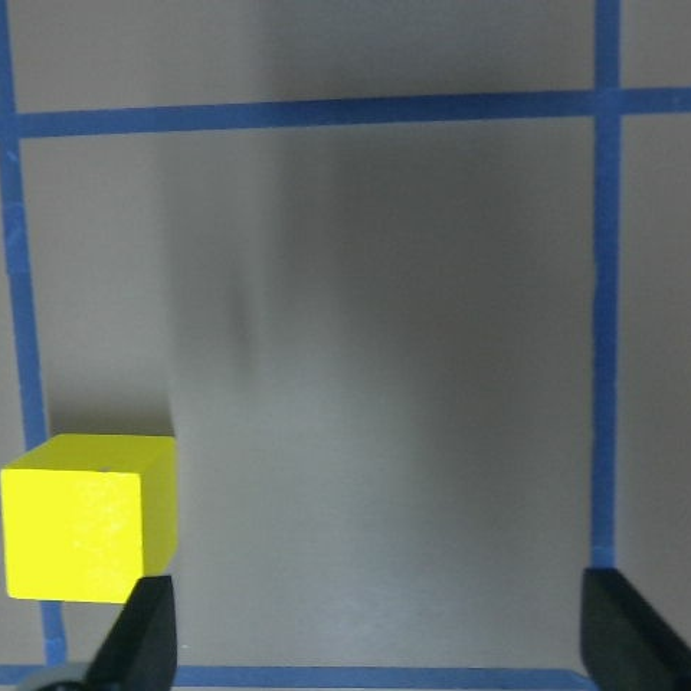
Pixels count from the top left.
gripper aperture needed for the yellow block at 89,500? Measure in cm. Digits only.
6.6
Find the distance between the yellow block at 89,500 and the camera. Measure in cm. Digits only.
23.8
